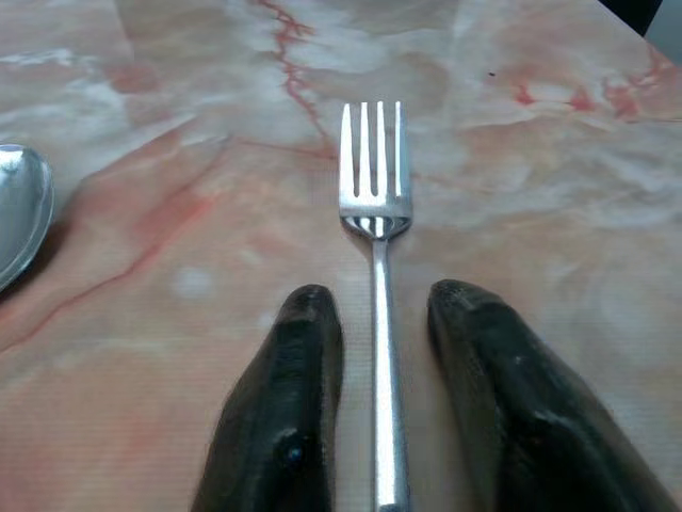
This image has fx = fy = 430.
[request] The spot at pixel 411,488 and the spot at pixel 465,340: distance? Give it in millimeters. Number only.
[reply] 31
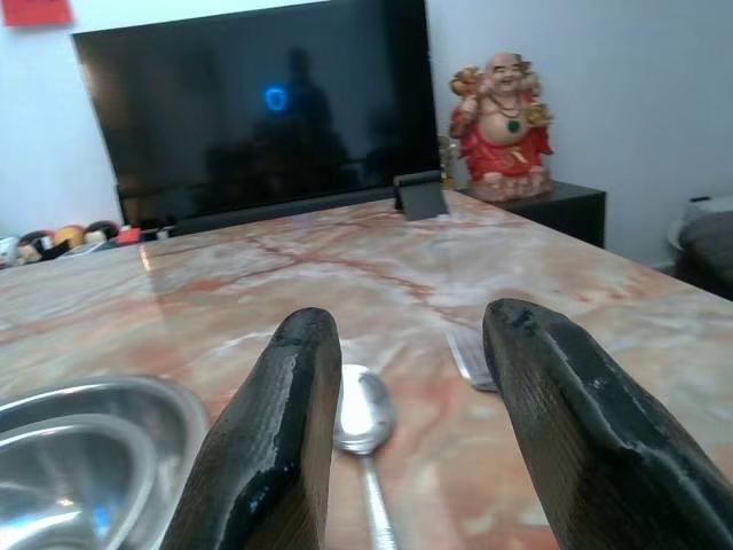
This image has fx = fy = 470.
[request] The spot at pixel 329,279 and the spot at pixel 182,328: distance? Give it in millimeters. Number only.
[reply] 154
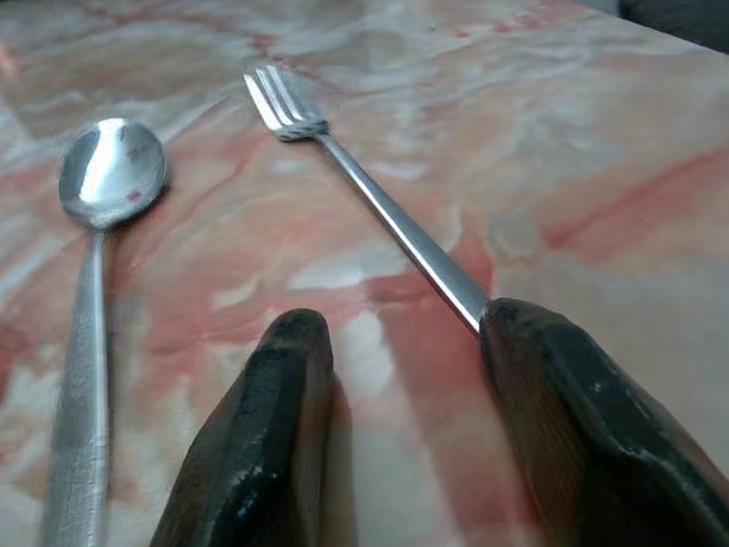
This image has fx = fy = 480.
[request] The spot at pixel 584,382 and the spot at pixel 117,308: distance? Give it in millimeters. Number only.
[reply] 127
